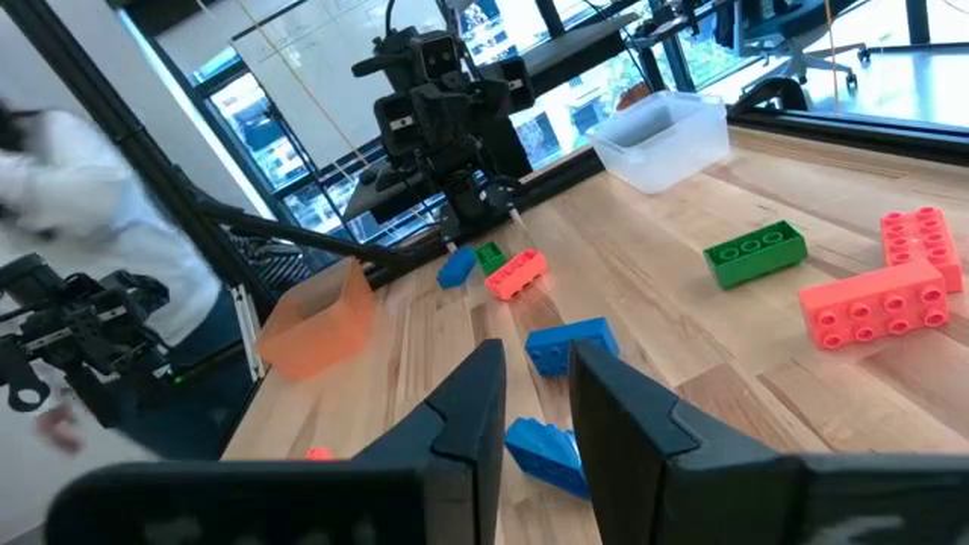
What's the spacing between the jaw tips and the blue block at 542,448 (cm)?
around 19.6 centimetres
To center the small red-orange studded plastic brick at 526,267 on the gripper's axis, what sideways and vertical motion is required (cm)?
2.3 centimetres right; 12.5 centimetres down
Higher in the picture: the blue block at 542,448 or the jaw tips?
the jaw tips
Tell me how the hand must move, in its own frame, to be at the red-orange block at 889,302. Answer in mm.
204 millimetres right; 52 millimetres down; 146 millimetres forward
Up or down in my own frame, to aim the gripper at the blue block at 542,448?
down
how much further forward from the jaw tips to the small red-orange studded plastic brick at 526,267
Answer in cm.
around 40.4 centimetres
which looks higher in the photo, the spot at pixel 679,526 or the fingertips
the fingertips
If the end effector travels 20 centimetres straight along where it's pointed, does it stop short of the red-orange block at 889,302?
no
